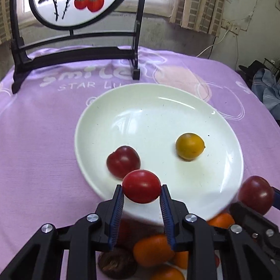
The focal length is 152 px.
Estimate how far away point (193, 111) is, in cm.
28.2
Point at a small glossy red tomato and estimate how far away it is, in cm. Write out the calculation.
Position in the image: (141, 187)
Edges: (122, 186), (161, 186)
Span in the image = 161 - 122 = 39 px
Actual span ≈ 3.0 cm
Depth = focal length · actual span / span in the image = 152 · 3.0 / 39 = 11.7 cm
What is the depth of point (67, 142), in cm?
21.8
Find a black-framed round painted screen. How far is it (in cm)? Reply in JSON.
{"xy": [74, 53], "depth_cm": 32.4}
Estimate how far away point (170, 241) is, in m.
0.071
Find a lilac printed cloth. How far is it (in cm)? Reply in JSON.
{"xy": [20, 162], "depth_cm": 18.4}
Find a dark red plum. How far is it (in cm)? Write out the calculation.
Position in the image: (123, 161)
Edges: (109, 170), (137, 153)
Span in the image = √((137 - 109)² + (170 - 153)²) = 33 px
Actual span ≈ 3.8 cm
Depth = focal length · actual span / span in the image = 152 · 3.8 / 33 = 17.5 cm
